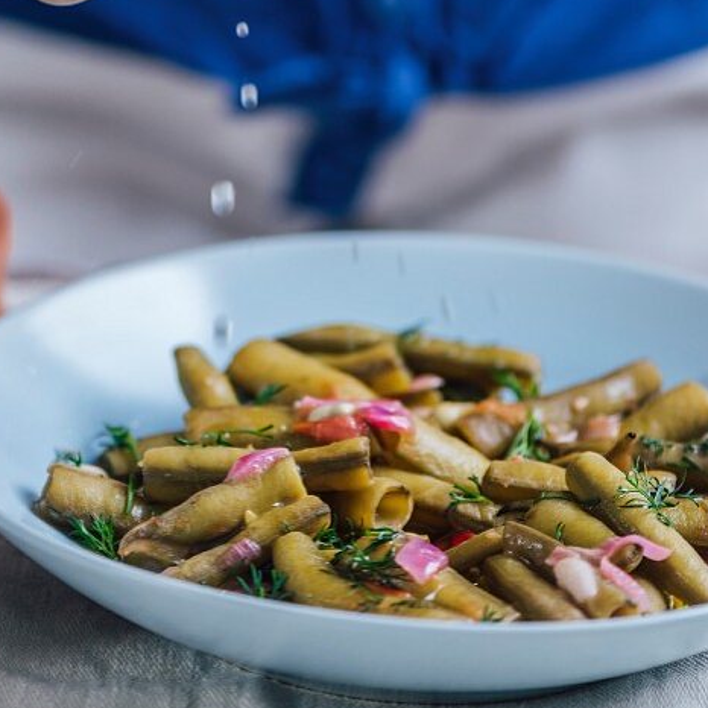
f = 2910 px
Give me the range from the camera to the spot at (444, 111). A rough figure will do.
0.93 meters

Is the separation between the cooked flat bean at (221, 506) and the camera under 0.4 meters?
no

